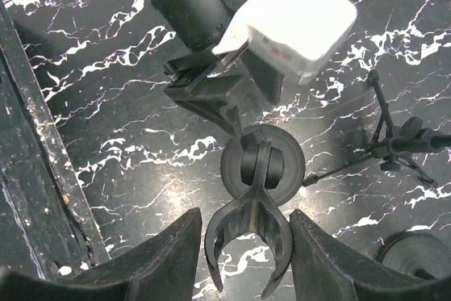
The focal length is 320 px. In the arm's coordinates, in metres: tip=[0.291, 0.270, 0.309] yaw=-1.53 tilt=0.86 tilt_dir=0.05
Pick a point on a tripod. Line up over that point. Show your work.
Tripod: pixel (409, 139)
Spot straight below the gripper: (244, 216)
Gap right in the picture ≈ 0.151 m
Gap up in the picture ≈ 0.052 m
Picture right, in the arm's axes = (cos(yaw), sin(yaw)) = (cos(-1.53), sin(-1.53)) = (0.041, -0.999)
Picture up, in the arm's axes = (-sin(yaw), cos(yaw)) = (0.999, 0.041)
Move = gap right × picture right + gap up × picture up = 0.151 × (0.041, -0.999) + 0.052 × (0.999, 0.041) = (0.058, -0.149) m
Target = tip + move = (0.291, 0.270) + (0.058, -0.149) = (0.349, 0.121) m
Distance to move = √(0.058² + (-0.149)²) = 0.160 m
Lined up before moving (within 0.02 m)? 0.160 ≥ 0.02, so no
